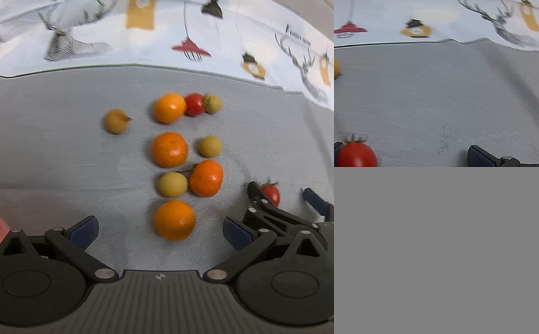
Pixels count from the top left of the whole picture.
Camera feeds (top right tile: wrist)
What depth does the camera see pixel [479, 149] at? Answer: 12.3 cm
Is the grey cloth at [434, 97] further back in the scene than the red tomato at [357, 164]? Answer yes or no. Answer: yes
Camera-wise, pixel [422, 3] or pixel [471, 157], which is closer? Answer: pixel [471, 157]
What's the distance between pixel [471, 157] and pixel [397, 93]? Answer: 10.8 cm
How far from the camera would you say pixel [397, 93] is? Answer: 20.0 cm
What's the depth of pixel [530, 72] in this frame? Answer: 28.5 cm
